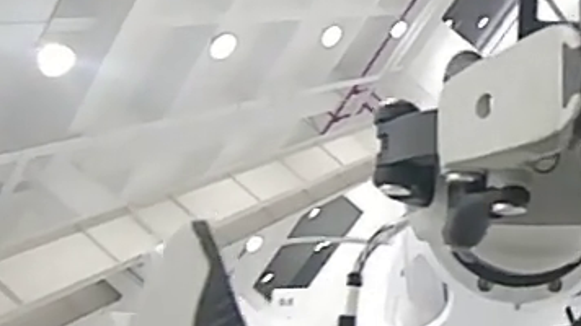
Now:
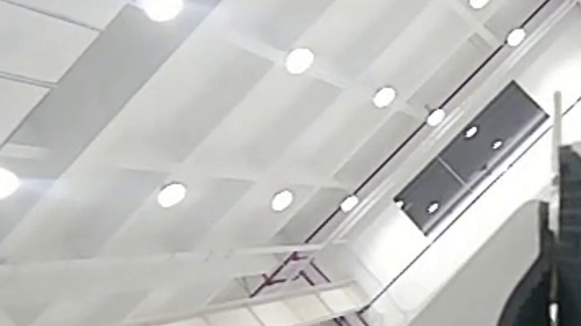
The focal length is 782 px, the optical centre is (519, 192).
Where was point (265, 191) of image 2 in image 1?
[313, 29]
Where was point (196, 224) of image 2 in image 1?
[254, 71]
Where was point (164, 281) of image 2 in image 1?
[231, 138]
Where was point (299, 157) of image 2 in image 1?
out of view
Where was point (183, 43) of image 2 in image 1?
out of view
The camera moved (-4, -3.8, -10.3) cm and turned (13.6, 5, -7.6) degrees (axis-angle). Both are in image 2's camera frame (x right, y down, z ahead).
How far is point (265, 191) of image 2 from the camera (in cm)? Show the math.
Match in image 1: (313, 29)
Lens distortion: small
Corrected for the turn = (313, 29) rotated by (-13.6, -5, 7.6) degrees = (256, 185)
Shift in x = 256 - 265 = -9 px, too small to triangulate
Estimated depth ≈ 604.6 cm
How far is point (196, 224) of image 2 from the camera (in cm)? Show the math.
Match in image 1: (254, 71)
Lens distortion: too large to triangulate
Estimated depth ≈ 572.8 cm
